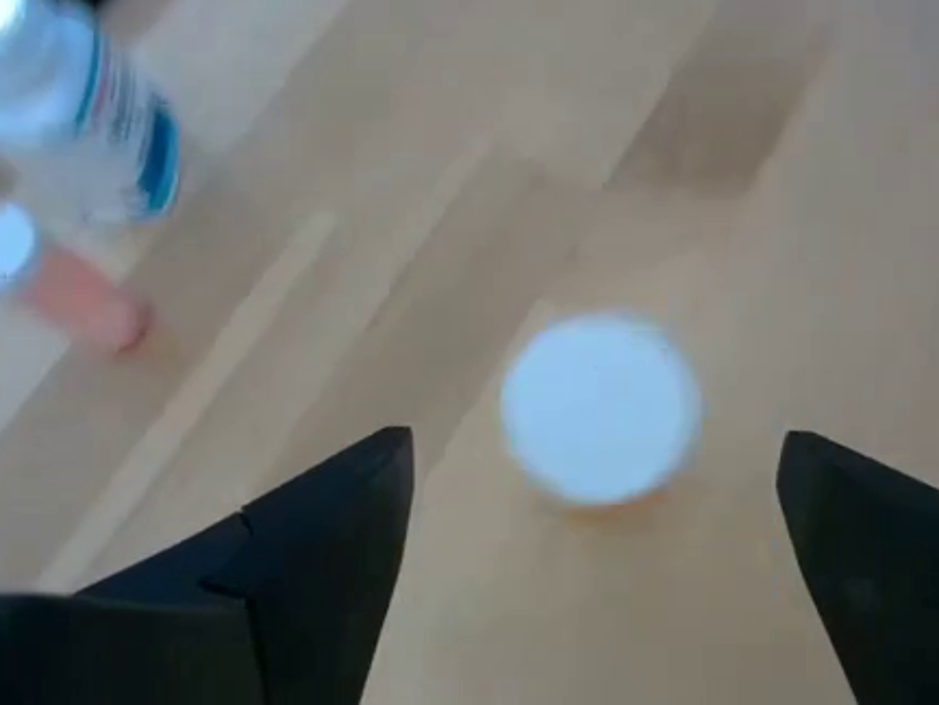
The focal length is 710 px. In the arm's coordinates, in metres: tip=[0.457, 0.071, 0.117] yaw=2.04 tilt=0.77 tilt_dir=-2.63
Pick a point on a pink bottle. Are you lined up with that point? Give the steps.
Pink bottle: at (51, 286)
Going straight down, the gripper lands at: (584, 563)
Gap right in the picture ≈ -0.158 m
Gap up in the picture ≈ 0.075 m
Picture right, in the arm's axes = (cos(yaw), sin(yaw)) = (cos(2.04), sin(2.04)) = (-0.452, 0.892)
Picture up, in the arm's axes = (-sin(yaw), cos(yaw)) = (-0.892, -0.452)
Move = gap right × picture right + gap up × picture up = -0.158 × (-0.452, 0.892) + 0.075 × (-0.892, -0.452) = (0.005, -0.175) m
Target = tip + move = (0.457, 0.071) + (0.005, -0.175) = (0.462, -0.104) m
Distance to move = √(0.005² + (-0.175)²) = 0.175 m
Lined up (within 0.02 m)? 0.175 ≥ 0.02, so no
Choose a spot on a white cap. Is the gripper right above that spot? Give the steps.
White cap: at (596, 407)
Going straight down, the gripper lands at: (584, 563)
Gap right in the picture ≈ 0.002 m
Gap up in the picture ≈ 0.026 m
Picture right, in the arm's axes = (cos(yaw), sin(yaw)) = (cos(2.04), sin(2.04)) = (-0.452, 0.892)
Picture up, in the arm's axes = (-sin(yaw), cos(yaw)) = (-0.892, -0.452)
Move = gap right × picture right + gap up × picture up = 0.002 × (-0.452, 0.892) + 0.026 × (-0.892, -0.452) = (-0.024, -0.010) m
Target = tip + move = (0.457, 0.071) + (-0.024, -0.010) = (0.433, 0.061) m
Distance to move = √((-0.024)² + (-0.010)²) = 0.026 m
Lined up (within 0.02 m)? 0.026 ≥ 0.02, so no
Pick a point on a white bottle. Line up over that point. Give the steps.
White bottle: at (51, 81)
Going straight down, the gripper lands at: (584, 563)
Gap right in the picture ≈ -0.159 m
Gap up in the picture ≈ 0.132 m
Picture right, in the arm's axes = (cos(yaw), sin(yaw)) = (cos(2.04), sin(2.04)) = (-0.452, 0.892)
Picture up, in the arm's axes = (-sin(yaw), cos(yaw)) = (-0.892, -0.452)
Move = gap right × picture right + gap up × picture up = -0.159 × (-0.452, 0.892) + 0.132 × (-0.892, -0.452) = (-0.046, -0.201) m
Target = tip + move = (0.457, 0.071) + (-0.046, -0.201) = (0.411, -0.130) m
Distance to move = √((-0.046)² + (-0.201)²) = 0.206 m
Lined up to begin with (within 0.02 m)? 0.206 ≥ 0.02, so no
